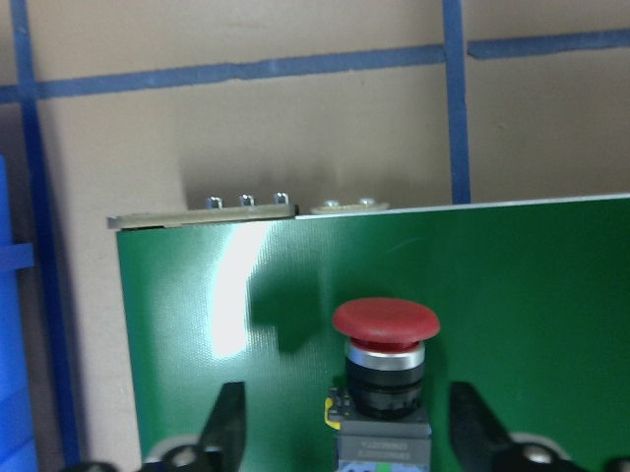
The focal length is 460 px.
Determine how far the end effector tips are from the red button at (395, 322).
Roughly 0.034 m.

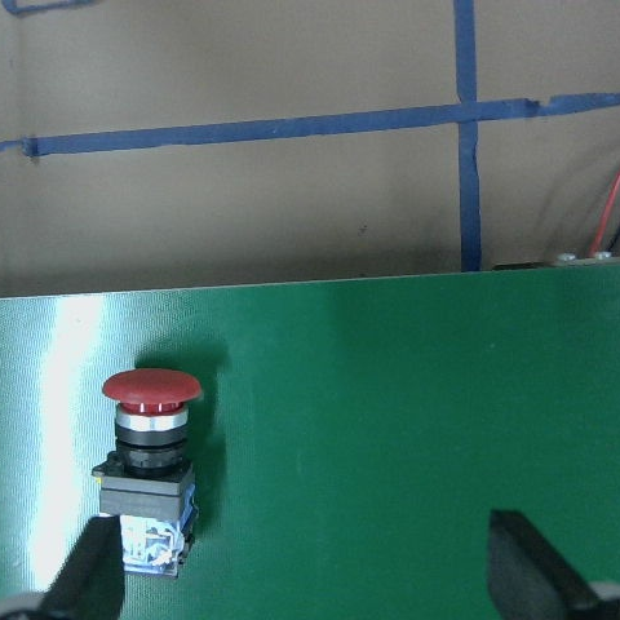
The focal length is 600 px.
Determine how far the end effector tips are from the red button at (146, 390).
Roughly 0.106 m.

